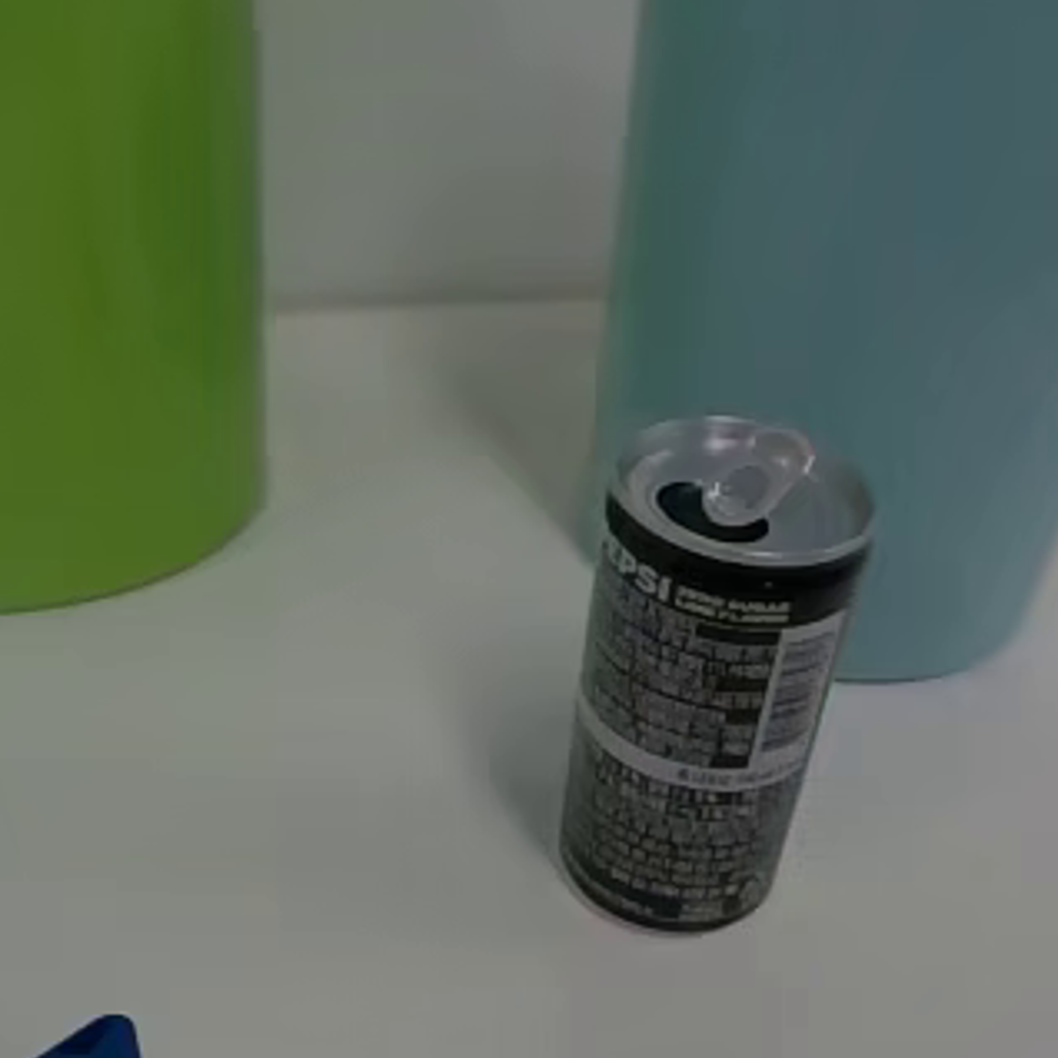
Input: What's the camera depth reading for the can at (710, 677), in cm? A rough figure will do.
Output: Roughly 25 cm
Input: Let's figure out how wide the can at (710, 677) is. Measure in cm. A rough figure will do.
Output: Roughly 5 cm
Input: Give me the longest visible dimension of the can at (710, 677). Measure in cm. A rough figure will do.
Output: Roughly 11 cm
